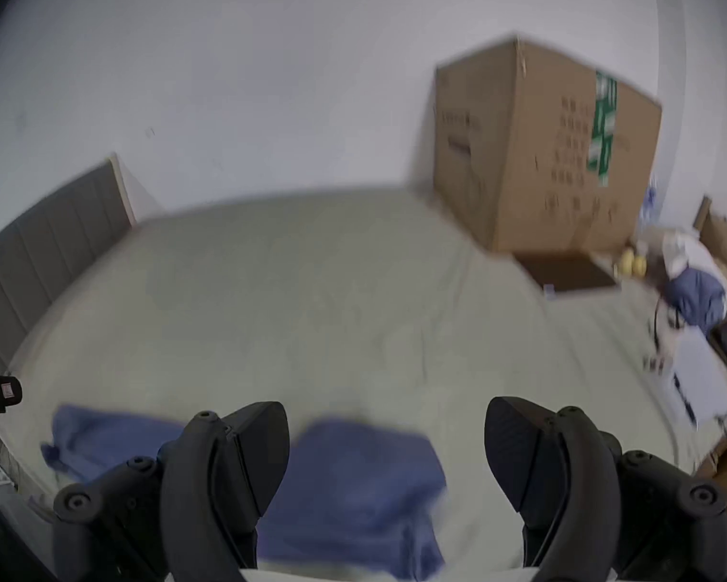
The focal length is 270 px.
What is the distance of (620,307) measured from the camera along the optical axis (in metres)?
0.429

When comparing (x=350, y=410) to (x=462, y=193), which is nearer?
(x=350, y=410)

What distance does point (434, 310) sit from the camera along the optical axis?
476 mm

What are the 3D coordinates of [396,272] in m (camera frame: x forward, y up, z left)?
(0.575, 0.040, -0.070)

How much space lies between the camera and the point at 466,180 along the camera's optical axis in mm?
685

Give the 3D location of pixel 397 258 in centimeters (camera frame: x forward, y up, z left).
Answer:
(62.0, 7.4, -7.7)

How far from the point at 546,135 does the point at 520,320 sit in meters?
0.402

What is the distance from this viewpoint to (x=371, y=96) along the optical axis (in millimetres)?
867

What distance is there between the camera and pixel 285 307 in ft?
1.650

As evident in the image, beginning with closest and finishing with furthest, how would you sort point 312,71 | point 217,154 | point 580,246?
point 580,246 < point 312,71 < point 217,154

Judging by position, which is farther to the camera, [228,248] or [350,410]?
[228,248]

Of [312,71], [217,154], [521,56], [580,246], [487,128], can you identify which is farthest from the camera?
[217,154]

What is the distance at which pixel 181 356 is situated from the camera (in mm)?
409

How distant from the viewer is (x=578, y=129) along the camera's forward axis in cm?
40.5

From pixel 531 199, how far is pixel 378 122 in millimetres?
699

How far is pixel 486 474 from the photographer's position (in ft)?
0.814

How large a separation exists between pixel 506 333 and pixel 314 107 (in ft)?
3.309

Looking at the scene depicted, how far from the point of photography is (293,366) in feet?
1.303

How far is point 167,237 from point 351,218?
2.259 ft

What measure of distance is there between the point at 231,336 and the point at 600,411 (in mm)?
611

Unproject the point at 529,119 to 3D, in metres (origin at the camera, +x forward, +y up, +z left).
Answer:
(0.411, 0.350, -0.331)

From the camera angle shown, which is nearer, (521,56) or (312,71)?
(521,56)

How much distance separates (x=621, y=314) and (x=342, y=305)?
604mm
